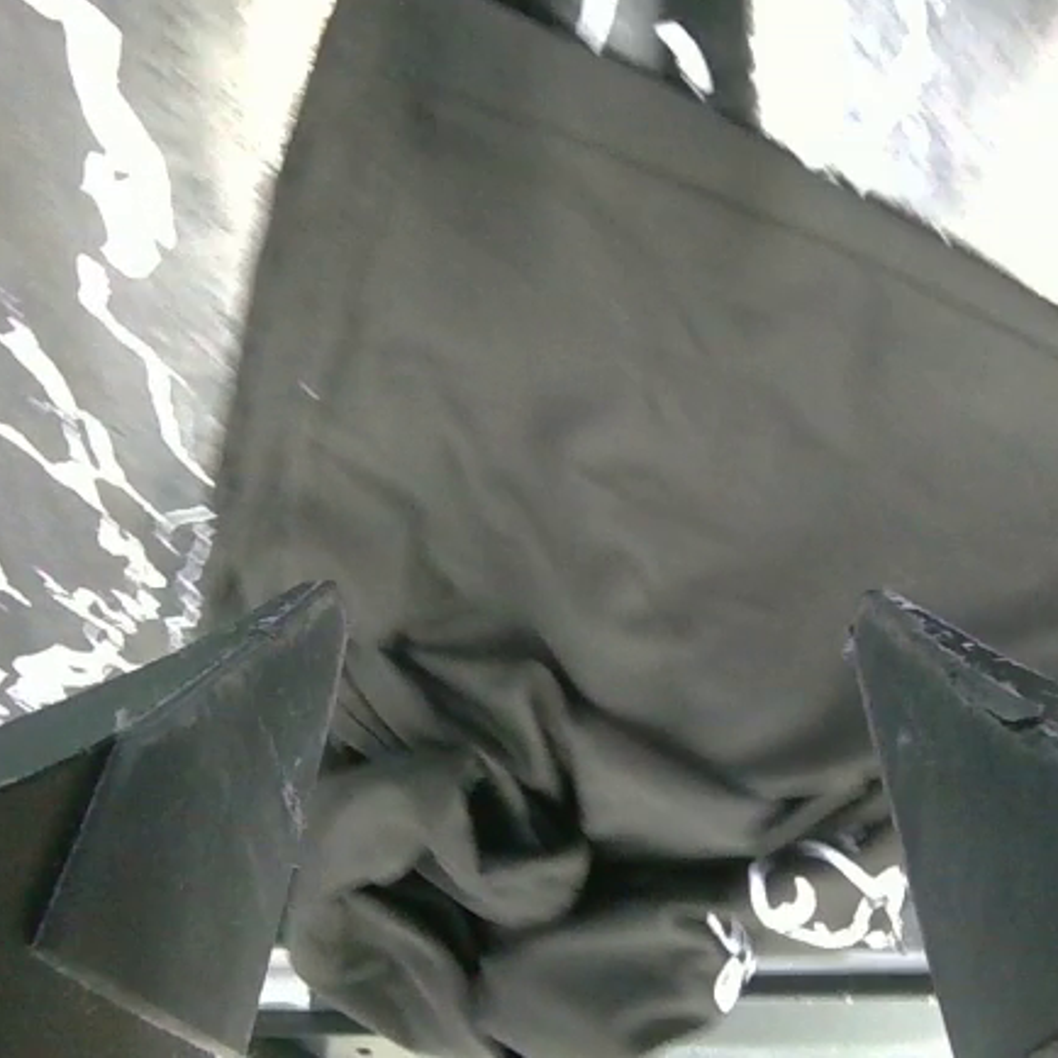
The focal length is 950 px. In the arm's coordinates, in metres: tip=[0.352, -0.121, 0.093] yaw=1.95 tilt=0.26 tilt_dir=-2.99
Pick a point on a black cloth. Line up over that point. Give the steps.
Black cloth: pixel (605, 393)
Going straight down, the gripper lands at: (583, 358)
Gap right in the image ≈ 0.006 m
Gap up in the image ≈ -0.009 m
Image right, in the arm's axes = (cos(yaw), sin(yaw)) = (cos(1.95), sin(1.95)) = (-0.370, 0.929)
Image up, in the arm's axes = (-sin(yaw), cos(yaw)) = (-0.929, -0.370)
Move = gap right * image right + gap up * image up = 0.006 * (-0.370, 0.929) + (-0.009) * (-0.929, -0.370) = (0.006, 0.009) m
Goal = tip + move = (0.352, -0.121) + (0.006, 0.009) = (0.358, -0.112) m
Distance to move = sqrt(0.006^2 + 0.009^2) = 0.011 m
Lined up before the move (within 0.02 m)? 0.011 < 0.02, so yes
